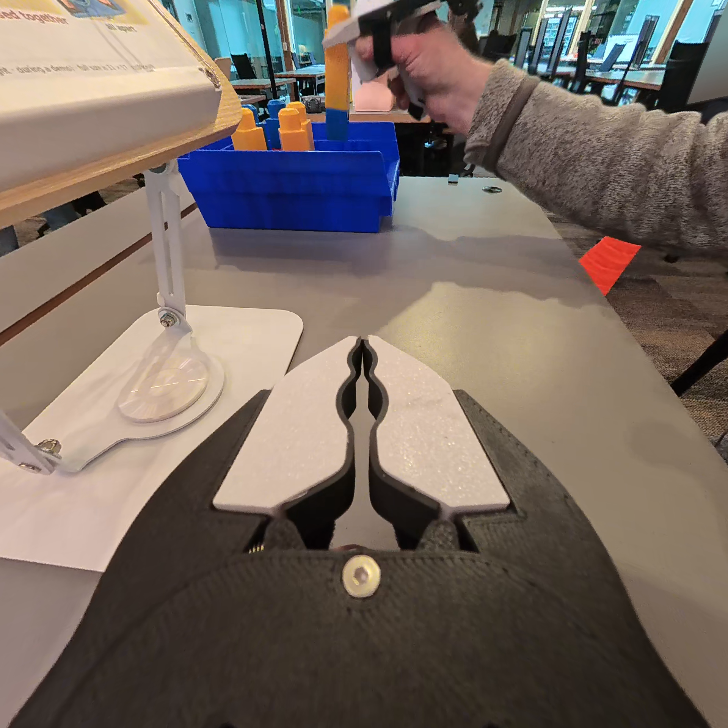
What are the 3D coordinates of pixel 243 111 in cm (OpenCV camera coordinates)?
(-15.4, -32.1, 38.8)

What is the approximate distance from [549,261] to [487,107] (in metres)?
0.194

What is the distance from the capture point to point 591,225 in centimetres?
37.0

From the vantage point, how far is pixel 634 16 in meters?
4.429

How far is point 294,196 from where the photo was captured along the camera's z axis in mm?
414

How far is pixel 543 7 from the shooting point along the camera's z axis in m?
4.624

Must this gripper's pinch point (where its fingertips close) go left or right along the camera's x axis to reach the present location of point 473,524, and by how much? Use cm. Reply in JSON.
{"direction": "right", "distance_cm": 2.2}

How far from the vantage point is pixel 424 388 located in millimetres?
95

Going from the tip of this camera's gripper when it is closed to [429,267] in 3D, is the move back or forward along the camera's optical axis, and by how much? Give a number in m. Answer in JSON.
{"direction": "forward", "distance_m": 0.229}

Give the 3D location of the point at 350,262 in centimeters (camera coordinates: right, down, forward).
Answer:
(-1.7, -12.7, 38.5)

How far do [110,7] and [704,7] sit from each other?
24.618ft

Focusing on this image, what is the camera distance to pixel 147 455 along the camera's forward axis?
200 millimetres

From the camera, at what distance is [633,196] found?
0.328 m

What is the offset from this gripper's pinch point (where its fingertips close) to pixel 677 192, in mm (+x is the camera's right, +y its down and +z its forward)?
(315, -162, 164)

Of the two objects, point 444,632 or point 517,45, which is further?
point 517,45

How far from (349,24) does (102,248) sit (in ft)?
1.404

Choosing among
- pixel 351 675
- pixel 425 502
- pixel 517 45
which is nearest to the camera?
pixel 351 675

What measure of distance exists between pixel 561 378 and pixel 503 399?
0.056 meters

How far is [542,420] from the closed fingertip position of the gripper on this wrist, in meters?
0.156

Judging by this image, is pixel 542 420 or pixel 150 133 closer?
pixel 150 133

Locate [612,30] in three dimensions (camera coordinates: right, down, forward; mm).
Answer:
(3682, -4932, 4517)

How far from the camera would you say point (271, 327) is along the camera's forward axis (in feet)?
0.955

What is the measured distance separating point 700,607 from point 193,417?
0.975ft

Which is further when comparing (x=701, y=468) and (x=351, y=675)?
(x=701, y=468)

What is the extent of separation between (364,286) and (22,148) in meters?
0.273

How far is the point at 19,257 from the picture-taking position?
414 millimetres

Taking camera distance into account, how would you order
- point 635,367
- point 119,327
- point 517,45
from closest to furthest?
point 635,367, point 119,327, point 517,45
